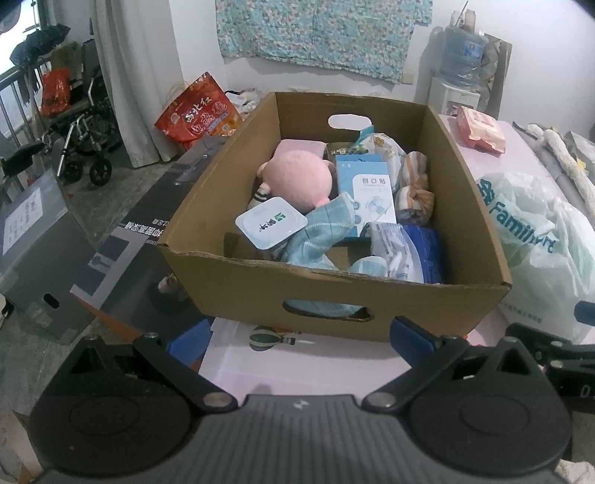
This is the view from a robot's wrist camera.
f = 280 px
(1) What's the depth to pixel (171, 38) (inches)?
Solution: 39.2 inches
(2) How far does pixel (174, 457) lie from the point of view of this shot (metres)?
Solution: 0.039 metres
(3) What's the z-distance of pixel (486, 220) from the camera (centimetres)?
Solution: 21.8 centimetres
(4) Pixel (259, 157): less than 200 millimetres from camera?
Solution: No
